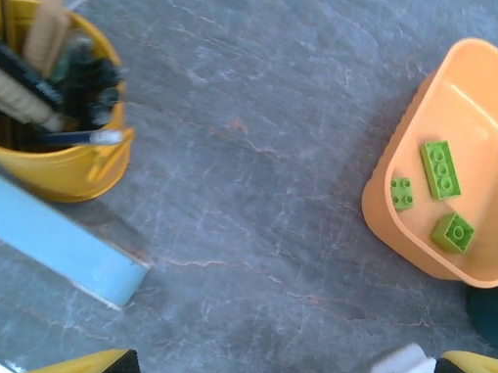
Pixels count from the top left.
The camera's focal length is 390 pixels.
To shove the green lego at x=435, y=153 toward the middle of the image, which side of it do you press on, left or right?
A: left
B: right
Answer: B
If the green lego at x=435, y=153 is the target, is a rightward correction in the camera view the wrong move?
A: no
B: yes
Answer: A
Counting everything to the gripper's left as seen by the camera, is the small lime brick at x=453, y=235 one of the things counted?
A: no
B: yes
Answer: A
